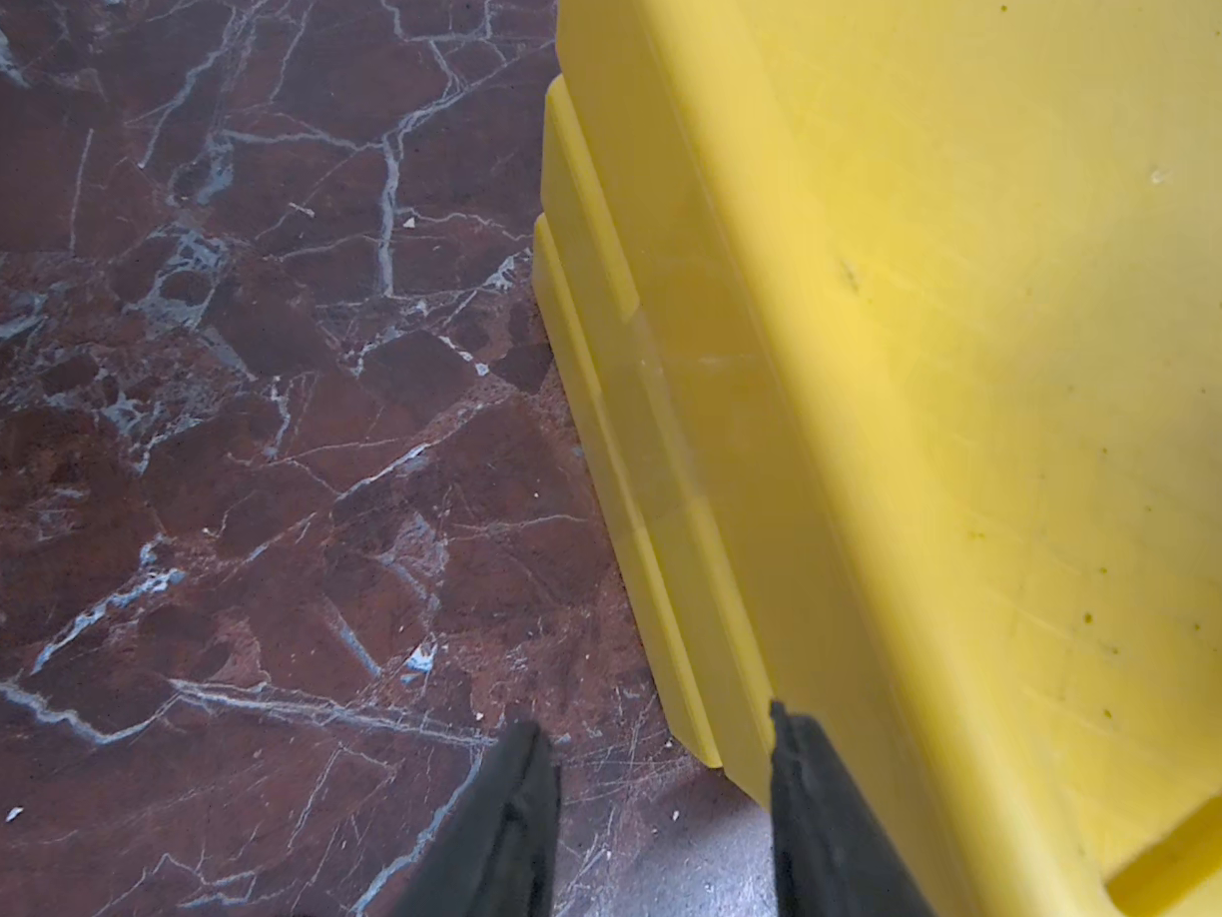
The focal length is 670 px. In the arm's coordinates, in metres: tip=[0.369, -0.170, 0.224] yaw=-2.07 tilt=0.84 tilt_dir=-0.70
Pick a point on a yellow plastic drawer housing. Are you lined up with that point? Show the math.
Yellow plastic drawer housing: pixel (1088, 373)
Going straight down, the gripper lands at: (555, 672)
Gap right in the picture ~ 0.075 m
Gap up in the picture ~ 0.055 m
Picture right, in the arm's axes = (cos(yaw), sin(yaw)) = (cos(-2.07), sin(-2.07)) = (-0.479, -0.878)
Picture up, in the arm's axes = (-sin(yaw), cos(yaw)) = (0.878, -0.479)
Move = gap right * picture right + gap up * picture up = 0.075 * (-0.479, -0.878) + 0.055 * (0.878, -0.479) = (0.012, -0.092) m
New position = tip + move = (0.369, -0.170) + (0.012, -0.092) = (0.381, -0.262) m
Distance to move = sqrt(0.012**2 + (-0.092)**2) = 0.093 m
Lined up (within 0.02 m)? 0.093 >= 0.02, so no
